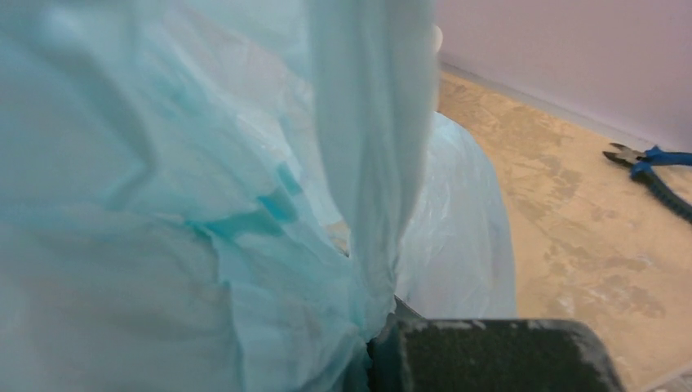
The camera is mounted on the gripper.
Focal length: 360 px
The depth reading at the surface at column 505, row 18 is 569 mm.
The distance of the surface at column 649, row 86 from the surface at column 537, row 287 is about 303 mm.
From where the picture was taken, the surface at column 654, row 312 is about 372 mm away.
